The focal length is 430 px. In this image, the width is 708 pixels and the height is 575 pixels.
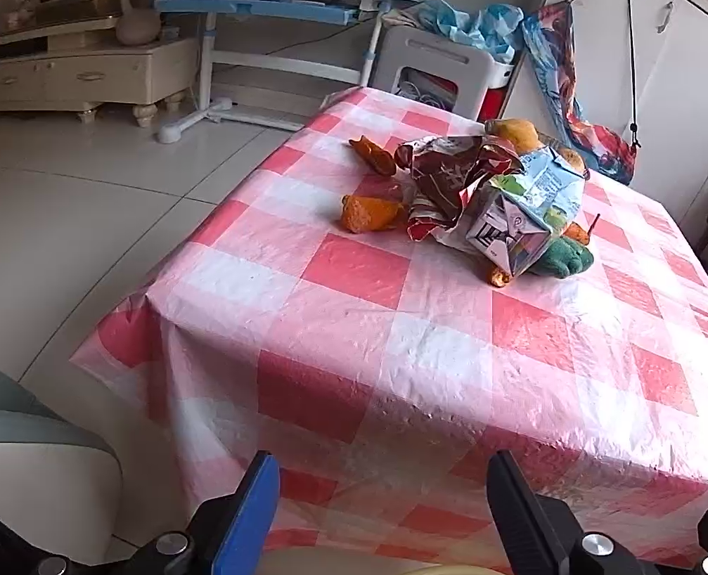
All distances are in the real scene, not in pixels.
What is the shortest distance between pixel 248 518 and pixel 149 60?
1502 millimetres

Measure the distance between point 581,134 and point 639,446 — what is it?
120.9 cm

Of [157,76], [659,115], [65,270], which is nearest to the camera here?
[65,270]

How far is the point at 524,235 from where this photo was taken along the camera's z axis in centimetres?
24.1

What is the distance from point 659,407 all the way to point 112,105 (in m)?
1.884

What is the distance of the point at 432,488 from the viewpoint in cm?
23.1

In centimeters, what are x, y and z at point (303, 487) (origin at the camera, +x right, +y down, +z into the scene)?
(-3.6, 13.3, 26.8)

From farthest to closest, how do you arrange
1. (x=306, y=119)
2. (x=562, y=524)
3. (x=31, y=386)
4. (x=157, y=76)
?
(x=306, y=119) > (x=157, y=76) > (x=31, y=386) > (x=562, y=524)

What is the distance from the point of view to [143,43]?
1195 millimetres

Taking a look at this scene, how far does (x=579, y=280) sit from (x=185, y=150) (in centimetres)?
125.1

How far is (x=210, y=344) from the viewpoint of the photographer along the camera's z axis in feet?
0.651

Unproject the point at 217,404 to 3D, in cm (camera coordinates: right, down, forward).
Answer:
(-7.6, 6.3, 22.5)

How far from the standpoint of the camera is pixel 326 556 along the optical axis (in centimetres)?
47.6

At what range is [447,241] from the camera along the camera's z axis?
0.274 m

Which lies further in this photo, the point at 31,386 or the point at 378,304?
the point at 31,386

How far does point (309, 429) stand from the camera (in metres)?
0.217

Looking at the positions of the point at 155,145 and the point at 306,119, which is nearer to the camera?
the point at 155,145

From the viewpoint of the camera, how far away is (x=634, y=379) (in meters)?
0.229

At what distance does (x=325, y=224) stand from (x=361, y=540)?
0.839 ft

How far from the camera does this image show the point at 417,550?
31.7 centimetres

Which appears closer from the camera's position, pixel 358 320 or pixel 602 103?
pixel 358 320

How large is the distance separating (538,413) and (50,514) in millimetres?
392

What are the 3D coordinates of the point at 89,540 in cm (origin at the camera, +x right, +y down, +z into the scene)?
(-29.2, 25.6, 34.1)
